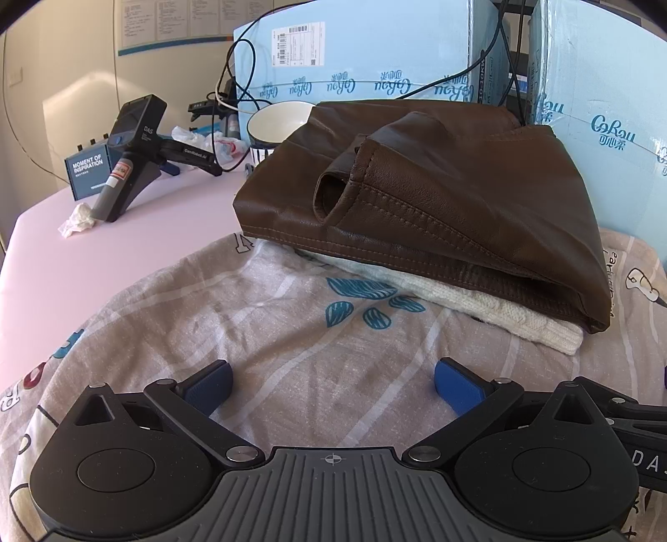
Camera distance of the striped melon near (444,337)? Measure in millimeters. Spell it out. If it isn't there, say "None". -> None
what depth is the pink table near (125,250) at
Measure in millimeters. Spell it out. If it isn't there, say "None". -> two hundred sixty-three millimetres
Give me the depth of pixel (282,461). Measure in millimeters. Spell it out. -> fifty-eight millimetres
